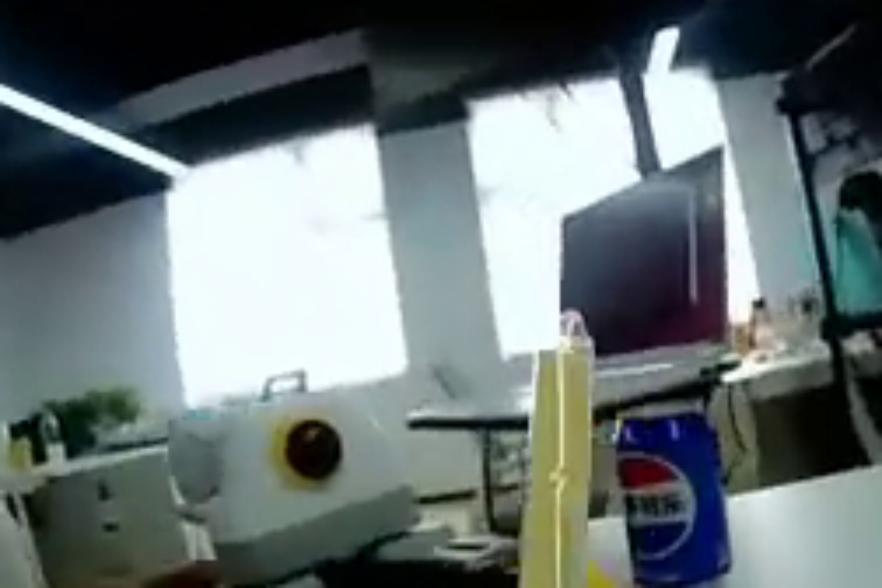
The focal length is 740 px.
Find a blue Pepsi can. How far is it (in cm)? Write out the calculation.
Location: (666, 453)
Opposite edges: (624, 507), (722, 496)
Apparent size = √((722 − 624)² + (507 − 496)²) = 99 px
Physical size ≈ 5.8 cm
Depth = focal length × physical size ÷ apparent size = 740 × 5.8 ÷ 99 = 43.4 cm
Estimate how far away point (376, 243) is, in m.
4.460
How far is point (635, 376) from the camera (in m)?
0.830
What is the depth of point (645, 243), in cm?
90.2
